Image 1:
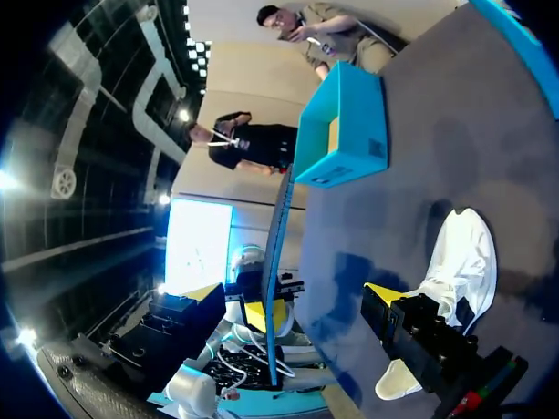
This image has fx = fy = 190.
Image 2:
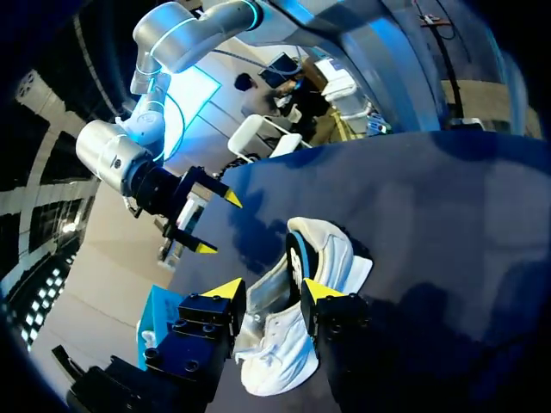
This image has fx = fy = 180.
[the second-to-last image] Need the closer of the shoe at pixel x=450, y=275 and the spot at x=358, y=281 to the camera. The shoe at pixel x=450, y=275.
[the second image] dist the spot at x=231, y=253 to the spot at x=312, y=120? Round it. 2.1 meters.
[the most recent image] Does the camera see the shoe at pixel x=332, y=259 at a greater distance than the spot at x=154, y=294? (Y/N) N.
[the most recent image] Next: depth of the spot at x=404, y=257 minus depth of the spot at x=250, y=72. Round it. -1.8 meters.
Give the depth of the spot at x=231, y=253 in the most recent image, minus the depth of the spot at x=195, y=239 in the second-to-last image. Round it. -1.2 meters.
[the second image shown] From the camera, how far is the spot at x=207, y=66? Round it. 1.7 meters.
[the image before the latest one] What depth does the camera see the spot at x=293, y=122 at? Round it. 2.2 meters.
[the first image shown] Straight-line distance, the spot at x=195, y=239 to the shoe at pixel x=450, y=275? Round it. 1.9 meters.
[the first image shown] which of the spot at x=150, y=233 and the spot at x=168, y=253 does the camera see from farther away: The spot at x=150, y=233.
